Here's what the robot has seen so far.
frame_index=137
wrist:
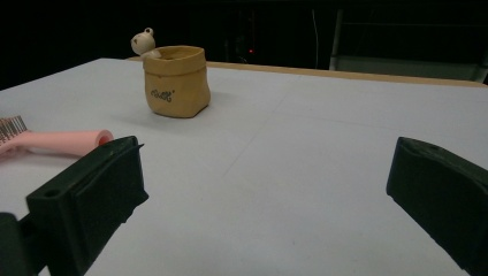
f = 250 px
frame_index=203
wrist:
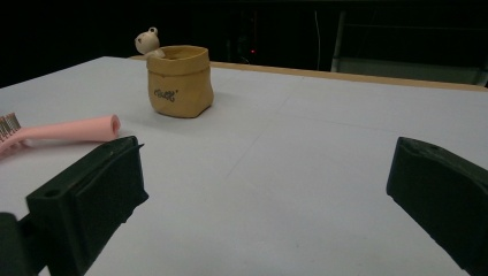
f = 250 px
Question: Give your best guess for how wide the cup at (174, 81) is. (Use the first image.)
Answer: approx. 7.6 centimeters

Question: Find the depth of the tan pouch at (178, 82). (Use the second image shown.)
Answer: approx. 29.4 centimeters

